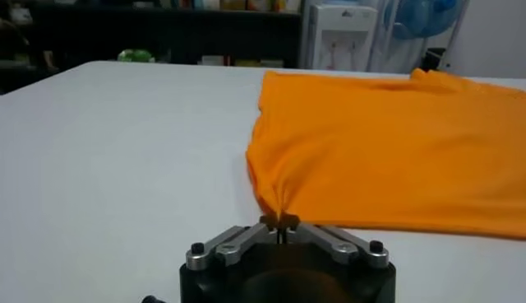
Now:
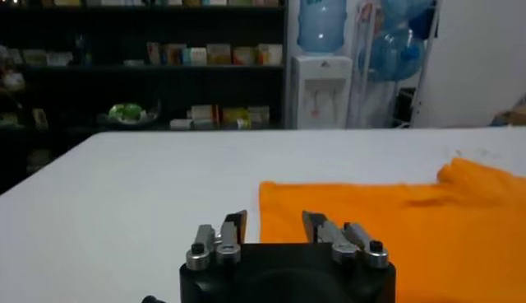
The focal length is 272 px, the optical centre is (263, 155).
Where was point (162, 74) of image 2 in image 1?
[173, 19]
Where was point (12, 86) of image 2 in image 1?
[19, 20]
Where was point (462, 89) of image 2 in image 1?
[499, 52]
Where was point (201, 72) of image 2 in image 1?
[214, 19]
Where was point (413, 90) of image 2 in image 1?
[442, 50]
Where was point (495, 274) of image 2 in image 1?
[505, 210]
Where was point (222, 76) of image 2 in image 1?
[235, 24]
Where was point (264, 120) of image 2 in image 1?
hidden
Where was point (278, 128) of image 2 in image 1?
hidden
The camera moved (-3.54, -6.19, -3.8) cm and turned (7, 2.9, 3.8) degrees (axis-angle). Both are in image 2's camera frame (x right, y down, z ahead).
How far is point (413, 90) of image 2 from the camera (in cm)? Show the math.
Same point in image 1: (442, 50)
Lens distortion: small
Corrected for the turn = (442, 50) rotated by (-7, -2.9, -3.8) degrees = (411, 79)
Parallax in y = 79 - 90 = -11 px
Pixels from centre = 79 - 155 = -76 px
Depth = (focal length · move down - pixels from centre · move ahead) / parallax = (272 · (-6.19) - (-76) · (-3.8)) / (-11) = (-1683.68 - 288.8) / (-11) = -1972.48 / (-11) = 179.3 cm
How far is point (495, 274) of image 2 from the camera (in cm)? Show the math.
Same point in image 1: (505, 210)
Lens distortion: small
Corrected for the turn = (505, 210) rotated by (-7, -2.9, -3.8) degrees = (492, 227)
Parallax in y = 227 - 274 = -47 px
Pixels from centre = 227 - 155 = 72 px
Depth = (focal length · move down - pixels from centre · move ahead) / parallax = (272 · (-6.19) - 72 · (-3.8)) / (-47) = (-1683.68 - (-273.6)) / (-47) = -1410.08 / (-47) = 30.0 cm
